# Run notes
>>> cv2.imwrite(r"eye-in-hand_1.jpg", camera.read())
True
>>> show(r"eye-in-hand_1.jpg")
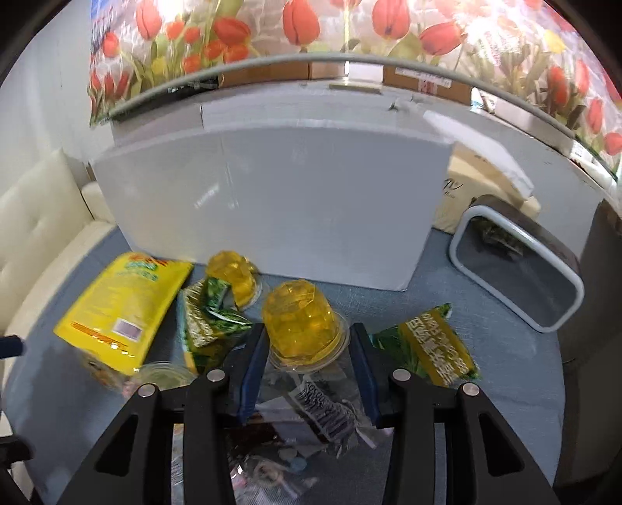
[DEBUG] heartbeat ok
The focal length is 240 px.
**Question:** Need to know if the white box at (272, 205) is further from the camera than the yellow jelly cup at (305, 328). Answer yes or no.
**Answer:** Yes.

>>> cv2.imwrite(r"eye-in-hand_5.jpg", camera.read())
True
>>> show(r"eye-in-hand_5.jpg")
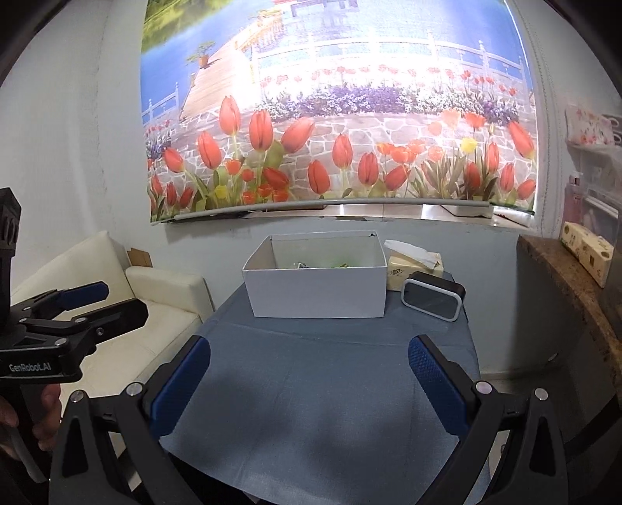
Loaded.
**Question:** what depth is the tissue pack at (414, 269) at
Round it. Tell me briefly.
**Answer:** The depth is 50 cm.

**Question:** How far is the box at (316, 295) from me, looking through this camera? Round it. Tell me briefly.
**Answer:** Close to 47 cm.

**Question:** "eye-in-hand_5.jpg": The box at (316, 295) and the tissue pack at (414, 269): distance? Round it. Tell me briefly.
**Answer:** I'd say 23 cm.

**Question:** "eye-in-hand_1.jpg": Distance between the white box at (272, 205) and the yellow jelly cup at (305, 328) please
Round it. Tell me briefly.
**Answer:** roughly 8 cm

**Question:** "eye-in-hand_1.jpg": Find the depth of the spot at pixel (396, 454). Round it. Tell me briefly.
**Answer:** Around 4 cm.

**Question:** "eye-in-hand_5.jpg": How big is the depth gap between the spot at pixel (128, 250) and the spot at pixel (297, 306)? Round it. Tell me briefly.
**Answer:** It's 68 cm farther away.

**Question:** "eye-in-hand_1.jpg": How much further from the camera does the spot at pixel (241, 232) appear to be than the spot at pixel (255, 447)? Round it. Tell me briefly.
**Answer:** It's 7 cm deeper.

